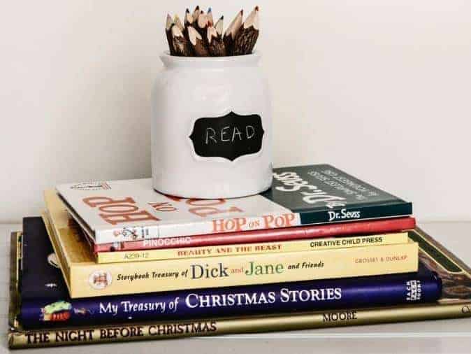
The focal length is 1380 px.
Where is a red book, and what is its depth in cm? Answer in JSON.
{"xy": [266, 234], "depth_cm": 100.1}
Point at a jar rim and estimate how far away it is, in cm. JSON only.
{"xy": [209, 59], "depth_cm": 106.2}
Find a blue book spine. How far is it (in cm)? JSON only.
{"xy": [237, 300], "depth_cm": 98.4}
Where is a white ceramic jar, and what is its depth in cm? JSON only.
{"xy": [211, 128], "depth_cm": 106.7}
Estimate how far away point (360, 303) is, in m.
1.004
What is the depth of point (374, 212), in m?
1.024
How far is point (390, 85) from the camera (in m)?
1.285
